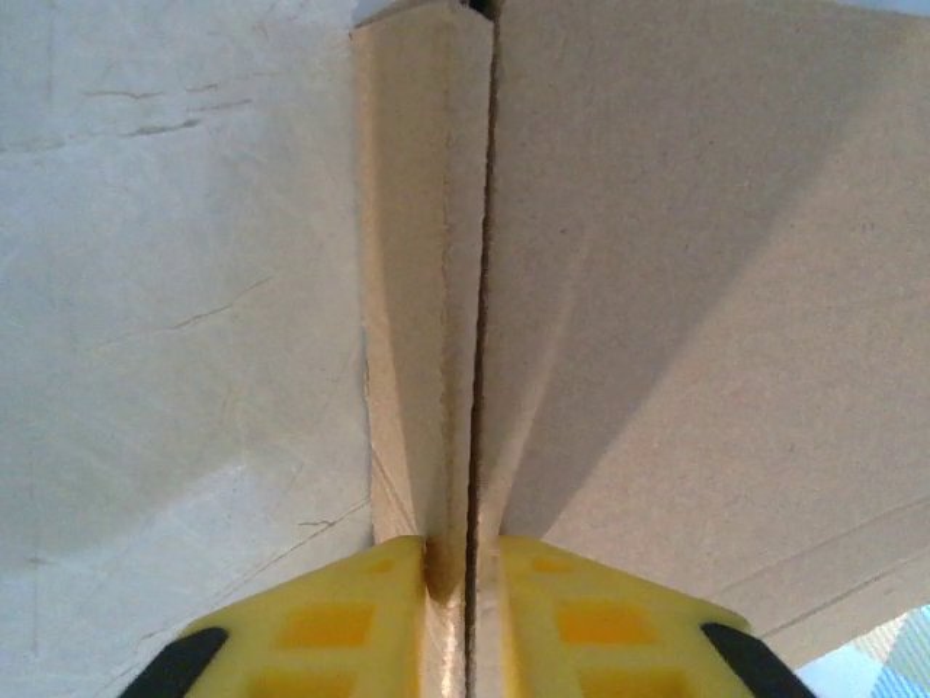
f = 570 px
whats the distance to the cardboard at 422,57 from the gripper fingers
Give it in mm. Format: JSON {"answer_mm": 75}
